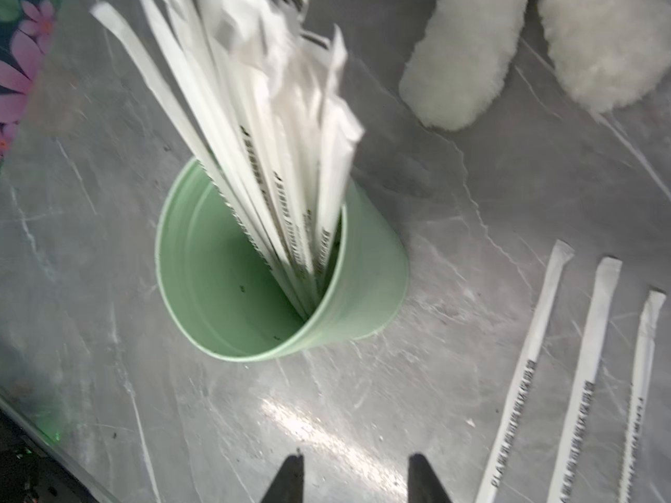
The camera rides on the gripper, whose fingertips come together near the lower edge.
[request] Is the mint-green cup on the gripper's line, within 30 mm?
A) No
B) Yes
[reply] A
[request] How far to go forward till I'm level with the mint-green cup?
A) 198 mm
B) 585 mm
C) 115 mm
D) 340 mm
[reply] C
